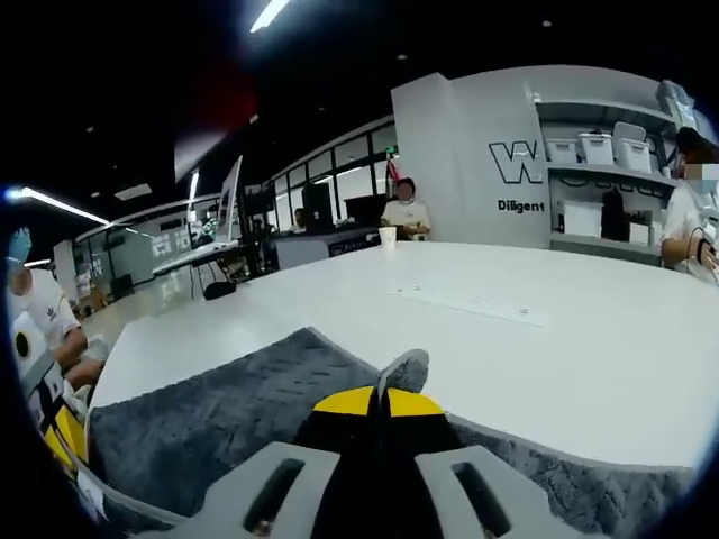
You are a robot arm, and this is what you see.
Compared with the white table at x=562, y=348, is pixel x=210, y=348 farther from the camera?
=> yes
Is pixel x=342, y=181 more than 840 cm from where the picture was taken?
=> no
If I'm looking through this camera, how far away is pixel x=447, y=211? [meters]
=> Depth: 2.509 m.
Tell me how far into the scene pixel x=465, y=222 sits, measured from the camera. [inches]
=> It's roughly 96.6 in from the lens.
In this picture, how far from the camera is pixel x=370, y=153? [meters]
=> That's 3.655 m.
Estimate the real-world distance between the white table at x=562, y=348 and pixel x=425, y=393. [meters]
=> Approximately 0.171 m.
